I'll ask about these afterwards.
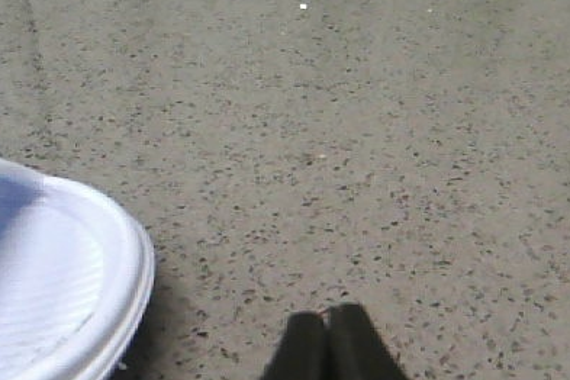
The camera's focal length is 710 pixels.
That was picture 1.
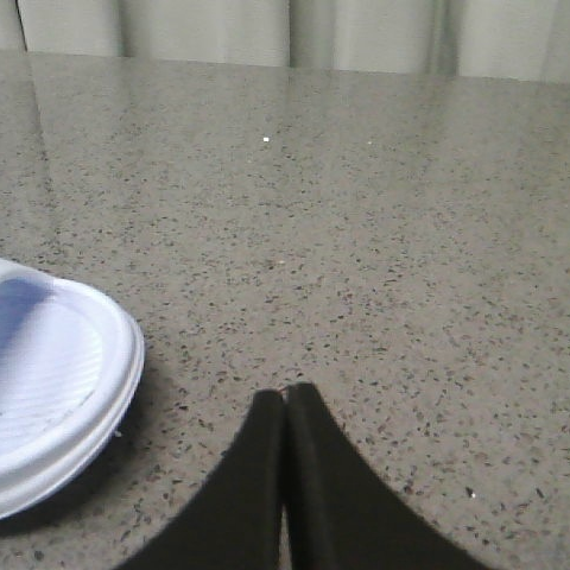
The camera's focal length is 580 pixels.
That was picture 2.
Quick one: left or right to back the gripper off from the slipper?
Right.
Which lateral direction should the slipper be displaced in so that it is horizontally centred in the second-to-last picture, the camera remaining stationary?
Right.
